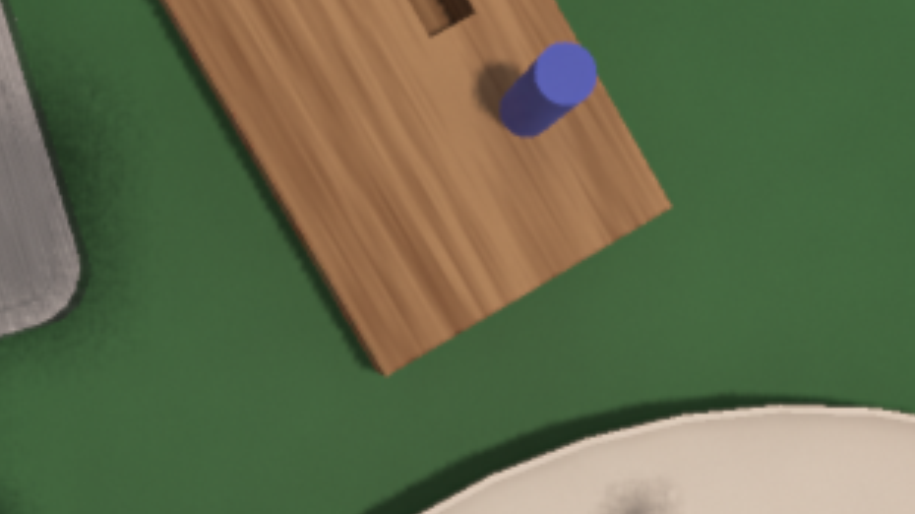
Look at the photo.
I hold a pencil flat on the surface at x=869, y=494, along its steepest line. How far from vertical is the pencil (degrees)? 64
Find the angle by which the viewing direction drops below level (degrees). 82
